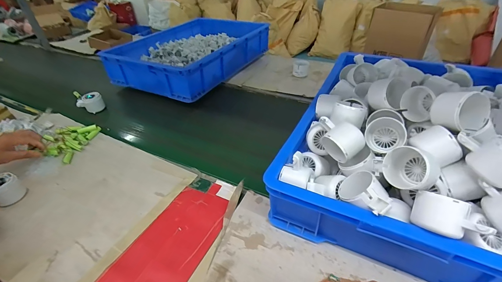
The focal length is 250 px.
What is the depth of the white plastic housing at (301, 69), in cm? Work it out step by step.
Edges: (300, 59), (300, 77)
Physical size ≈ 6.9 cm
Apparent size = 77 − 59 = 18 px
Depth = focal length × physical size ÷ apparent size = 250 × 6.9 ÷ 18 = 95.8 cm
